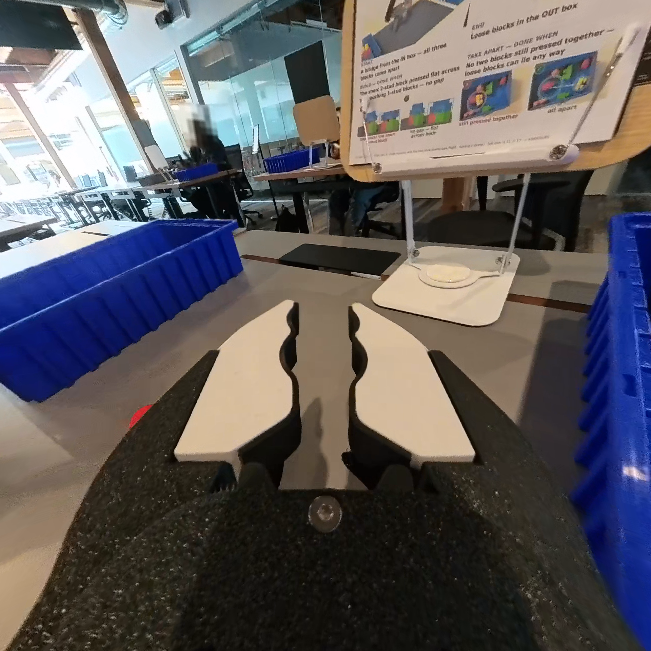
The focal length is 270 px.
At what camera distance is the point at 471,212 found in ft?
4.99

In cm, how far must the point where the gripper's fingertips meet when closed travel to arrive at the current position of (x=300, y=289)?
34.5

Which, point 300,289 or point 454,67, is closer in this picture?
point 454,67

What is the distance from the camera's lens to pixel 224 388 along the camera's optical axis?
0.259ft

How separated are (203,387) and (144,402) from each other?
0.998ft

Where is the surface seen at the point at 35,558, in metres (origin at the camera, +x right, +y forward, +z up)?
(-0.215, 0.203, -0.174)

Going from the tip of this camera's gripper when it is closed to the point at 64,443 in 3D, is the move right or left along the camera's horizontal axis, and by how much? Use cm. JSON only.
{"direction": "left", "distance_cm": 27.4}

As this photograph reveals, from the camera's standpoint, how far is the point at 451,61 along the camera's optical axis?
0.980 feet

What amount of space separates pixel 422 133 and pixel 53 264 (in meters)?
0.66

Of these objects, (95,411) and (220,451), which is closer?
(220,451)

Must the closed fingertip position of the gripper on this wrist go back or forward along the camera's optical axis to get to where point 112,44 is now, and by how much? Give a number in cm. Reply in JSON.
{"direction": "forward", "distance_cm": 482.7}

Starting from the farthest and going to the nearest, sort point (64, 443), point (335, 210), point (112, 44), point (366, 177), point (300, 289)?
point (112, 44), point (335, 210), point (300, 289), point (366, 177), point (64, 443)

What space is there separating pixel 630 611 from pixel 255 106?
5.72m

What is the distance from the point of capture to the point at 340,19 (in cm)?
322.7

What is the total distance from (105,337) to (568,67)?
0.61m

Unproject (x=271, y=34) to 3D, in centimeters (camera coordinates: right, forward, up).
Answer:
(-72.8, 367.7, 391.9)

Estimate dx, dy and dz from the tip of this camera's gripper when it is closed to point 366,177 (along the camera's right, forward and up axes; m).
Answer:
(0.060, 0.252, 0.204)

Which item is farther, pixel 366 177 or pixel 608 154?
pixel 366 177

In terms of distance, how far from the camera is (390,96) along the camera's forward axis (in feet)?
1.13

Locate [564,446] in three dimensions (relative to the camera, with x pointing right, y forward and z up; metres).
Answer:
(0.180, 0.206, -0.091)

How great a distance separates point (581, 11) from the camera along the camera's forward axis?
0.779 ft

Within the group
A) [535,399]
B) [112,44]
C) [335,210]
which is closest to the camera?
[535,399]

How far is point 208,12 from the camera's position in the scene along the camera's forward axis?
3897mm

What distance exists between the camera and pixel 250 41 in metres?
3.88

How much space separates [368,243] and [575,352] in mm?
421

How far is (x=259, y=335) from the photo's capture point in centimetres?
10.1

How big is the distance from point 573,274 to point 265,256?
564mm
